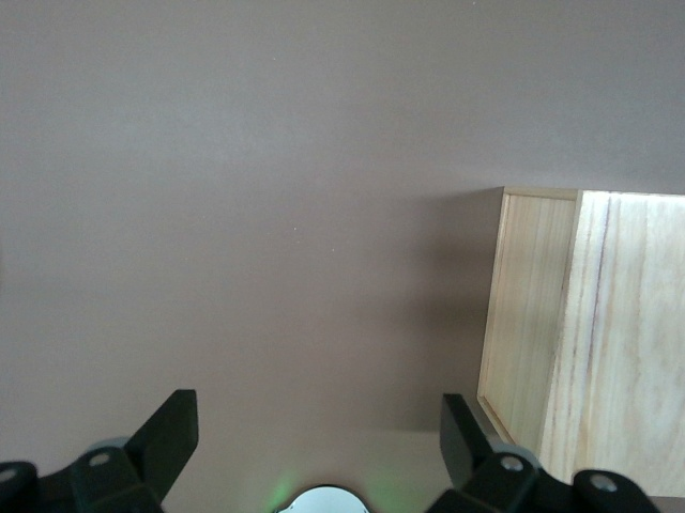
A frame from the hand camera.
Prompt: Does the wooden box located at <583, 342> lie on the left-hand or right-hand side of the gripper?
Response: right

